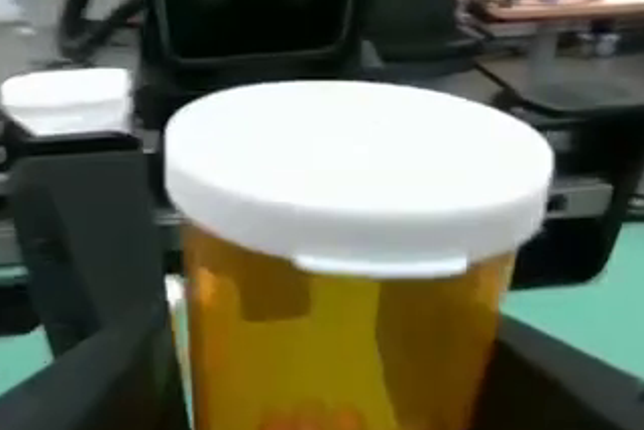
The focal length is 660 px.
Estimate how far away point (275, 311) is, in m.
0.07
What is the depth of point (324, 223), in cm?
6.8
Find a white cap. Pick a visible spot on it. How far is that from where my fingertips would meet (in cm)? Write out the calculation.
Where the fingertips would meet: at (306, 324), depth ~ 10.9 cm
White cap: at (376, 180), depth ~ 7.3 cm
Ahead = object depth - fingertip depth = 7.3 - 10.9 = -3.6 cm
Right of the fingertips ~ 0.4 cm
Down from the fingertips ~ -2.2 cm
Distance = sqrt(ahead**2 + right**2 + down**2) = sqrt((-3.6)**2 + 0.4**2 + (-2.2)**2) = 4.2 cm
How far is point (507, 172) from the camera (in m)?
0.07
